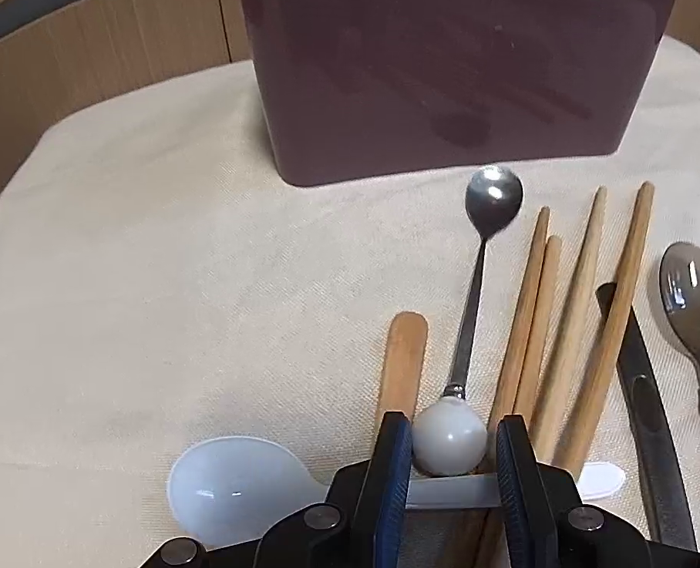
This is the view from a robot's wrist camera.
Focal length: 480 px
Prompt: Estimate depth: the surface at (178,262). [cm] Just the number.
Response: 19.5

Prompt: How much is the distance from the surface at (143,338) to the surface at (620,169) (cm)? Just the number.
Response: 23.0

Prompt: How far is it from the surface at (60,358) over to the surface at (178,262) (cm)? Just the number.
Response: 6.7

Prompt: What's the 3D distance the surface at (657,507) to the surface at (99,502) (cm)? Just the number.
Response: 17.8

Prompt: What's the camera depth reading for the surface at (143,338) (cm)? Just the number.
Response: 17.2

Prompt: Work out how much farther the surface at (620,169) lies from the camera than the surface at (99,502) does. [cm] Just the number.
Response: 7.2

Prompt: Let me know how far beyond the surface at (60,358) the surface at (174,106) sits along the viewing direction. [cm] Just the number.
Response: 11.8

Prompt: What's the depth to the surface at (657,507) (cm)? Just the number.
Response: 10.6

